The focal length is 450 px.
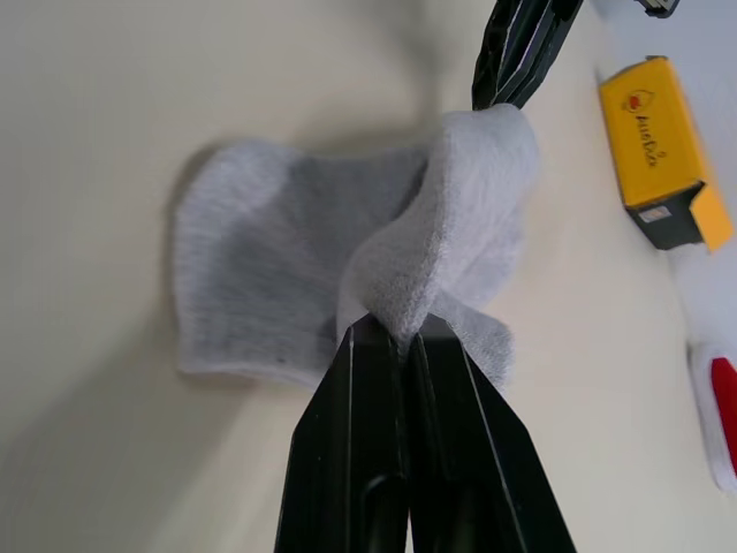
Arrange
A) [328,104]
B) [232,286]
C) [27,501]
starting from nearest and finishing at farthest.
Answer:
1. [27,501]
2. [232,286]
3. [328,104]

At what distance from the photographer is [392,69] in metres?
0.211

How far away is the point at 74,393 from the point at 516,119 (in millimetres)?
169

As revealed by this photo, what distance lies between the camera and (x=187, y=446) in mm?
104

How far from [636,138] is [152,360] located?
0.559m

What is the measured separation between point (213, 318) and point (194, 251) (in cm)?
1.9

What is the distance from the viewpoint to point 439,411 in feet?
0.208

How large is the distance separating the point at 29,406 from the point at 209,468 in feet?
0.130

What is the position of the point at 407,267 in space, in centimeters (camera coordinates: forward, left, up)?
(8.8, -0.8, 0.1)

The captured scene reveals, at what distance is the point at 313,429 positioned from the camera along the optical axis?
0.063m

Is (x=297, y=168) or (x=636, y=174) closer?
(x=297, y=168)

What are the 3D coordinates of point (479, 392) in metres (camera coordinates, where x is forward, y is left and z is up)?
(0.067, -0.017, -0.018)

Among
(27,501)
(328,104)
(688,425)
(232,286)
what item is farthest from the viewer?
(688,425)

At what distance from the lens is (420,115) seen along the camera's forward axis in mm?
218

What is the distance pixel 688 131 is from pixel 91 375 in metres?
0.577

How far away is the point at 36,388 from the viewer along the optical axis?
8.9 centimetres

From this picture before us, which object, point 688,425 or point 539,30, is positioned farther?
point 688,425

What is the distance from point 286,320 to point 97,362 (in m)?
0.048

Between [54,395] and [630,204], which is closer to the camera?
[54,395]

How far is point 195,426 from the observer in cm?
10.6

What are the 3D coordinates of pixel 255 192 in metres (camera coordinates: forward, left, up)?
(0.134, 0.034, 0.024)

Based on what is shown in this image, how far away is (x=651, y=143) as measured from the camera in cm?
49.3

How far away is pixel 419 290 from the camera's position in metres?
0.082
